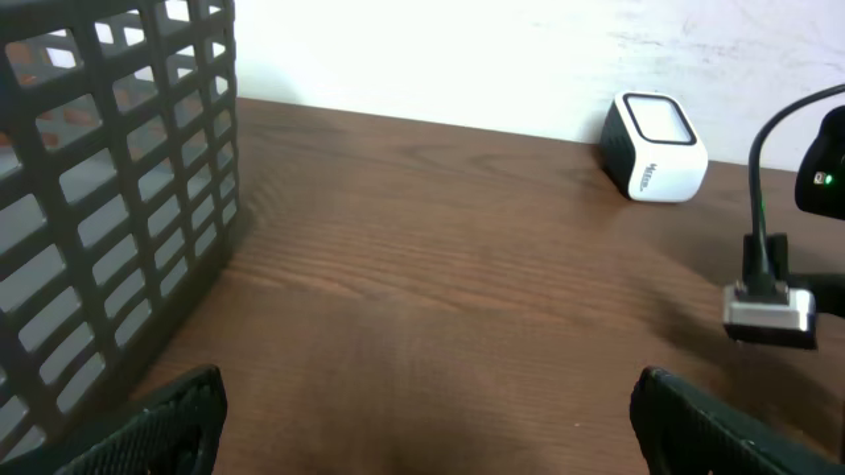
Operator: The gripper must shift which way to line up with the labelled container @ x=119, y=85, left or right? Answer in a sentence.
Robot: In this image, the labelled container sits on the gripper's left.
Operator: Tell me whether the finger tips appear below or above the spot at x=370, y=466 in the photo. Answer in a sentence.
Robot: The finger tips appear above the spot at x=370, y=466 in the photo.
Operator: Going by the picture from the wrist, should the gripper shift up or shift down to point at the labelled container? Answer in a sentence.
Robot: As shown by the wrist cam, the gripper reaches the labelled container in aim by moving up.
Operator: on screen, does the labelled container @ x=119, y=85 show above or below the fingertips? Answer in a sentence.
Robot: In the photo, the labelled container @ x=119, y=85 is above the fingertips.
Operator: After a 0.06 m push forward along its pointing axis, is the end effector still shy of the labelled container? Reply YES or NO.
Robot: YES.
